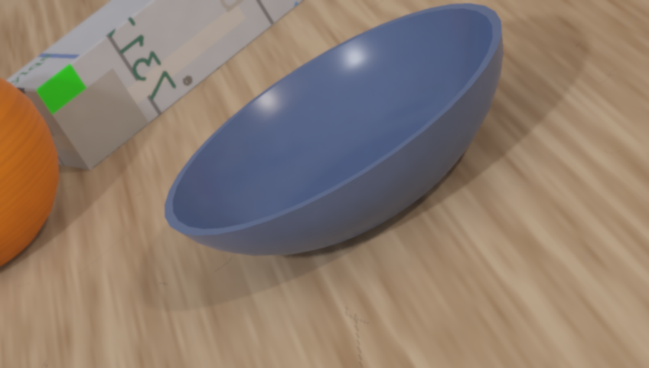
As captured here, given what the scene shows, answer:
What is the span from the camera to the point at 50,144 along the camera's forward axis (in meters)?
0.738

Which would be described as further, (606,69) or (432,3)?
(432,3)

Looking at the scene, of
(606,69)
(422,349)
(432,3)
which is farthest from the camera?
(432,3)

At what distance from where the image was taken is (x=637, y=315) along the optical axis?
462 mm

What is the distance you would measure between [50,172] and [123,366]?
0.150 meters

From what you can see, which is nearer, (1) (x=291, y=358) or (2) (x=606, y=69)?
(1) (x=291, y=358)

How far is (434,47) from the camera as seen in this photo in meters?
0.635

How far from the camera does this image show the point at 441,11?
2.066 feet

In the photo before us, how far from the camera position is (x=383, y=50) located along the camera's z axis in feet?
2.126

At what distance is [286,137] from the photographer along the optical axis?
65.0 centimetres

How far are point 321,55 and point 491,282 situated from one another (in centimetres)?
16.1

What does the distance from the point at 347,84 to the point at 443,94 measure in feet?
0.129

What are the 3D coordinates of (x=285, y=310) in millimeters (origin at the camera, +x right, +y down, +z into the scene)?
(-11, 37, 572)

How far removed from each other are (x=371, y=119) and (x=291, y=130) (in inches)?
1.07

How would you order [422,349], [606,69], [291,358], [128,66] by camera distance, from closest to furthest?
[422,349]
[291,358]
[606,69]
[128,66]

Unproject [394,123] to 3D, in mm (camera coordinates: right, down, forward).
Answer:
(23, -20, 638)

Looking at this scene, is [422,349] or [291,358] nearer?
[422,349]

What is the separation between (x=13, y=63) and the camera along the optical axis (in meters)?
1.017

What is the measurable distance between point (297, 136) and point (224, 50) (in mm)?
170

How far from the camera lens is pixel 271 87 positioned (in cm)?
65.6

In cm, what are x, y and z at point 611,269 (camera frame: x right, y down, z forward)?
(7.1, 2.1, 48.8)

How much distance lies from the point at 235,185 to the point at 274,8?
0.201 metres

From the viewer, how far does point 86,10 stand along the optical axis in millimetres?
1030
